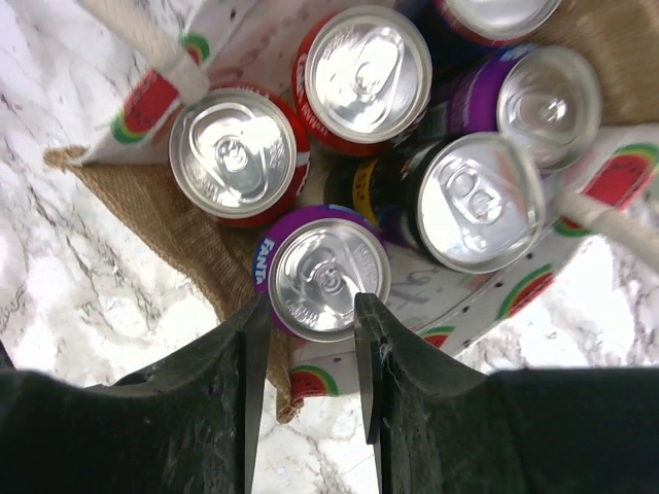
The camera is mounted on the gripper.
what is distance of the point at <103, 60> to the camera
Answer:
approximately 264 millimeters
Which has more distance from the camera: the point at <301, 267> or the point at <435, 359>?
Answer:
the point at <301, 267>
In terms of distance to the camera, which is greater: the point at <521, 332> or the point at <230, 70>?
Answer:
the point at <521, 332>
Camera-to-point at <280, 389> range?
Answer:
approximately 161 millimeters
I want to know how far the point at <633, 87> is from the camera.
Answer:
approximately 159 millimeters
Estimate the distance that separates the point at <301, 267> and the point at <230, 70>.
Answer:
approximately 92 millimeters
